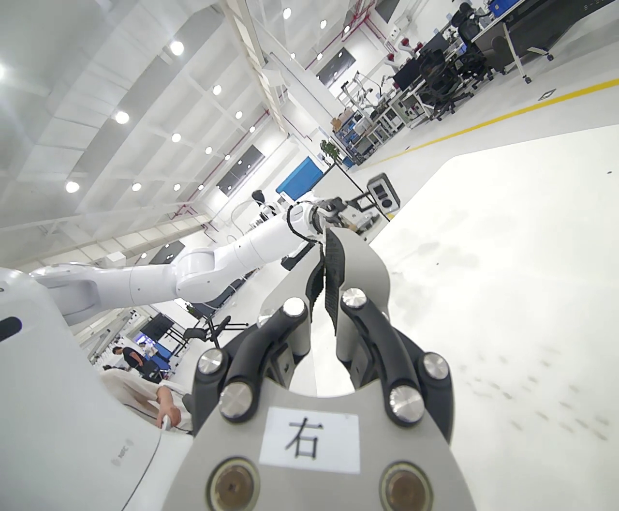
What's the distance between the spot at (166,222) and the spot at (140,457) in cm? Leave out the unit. 684.7
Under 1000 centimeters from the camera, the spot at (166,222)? yes
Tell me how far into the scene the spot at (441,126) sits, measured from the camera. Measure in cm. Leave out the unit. 385.1
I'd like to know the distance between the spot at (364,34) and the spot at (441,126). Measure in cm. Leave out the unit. 410.1
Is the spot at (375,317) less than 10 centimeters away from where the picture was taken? yes
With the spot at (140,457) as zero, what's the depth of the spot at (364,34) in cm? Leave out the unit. 549.0
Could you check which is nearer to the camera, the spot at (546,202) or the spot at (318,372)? spot at (546,202)
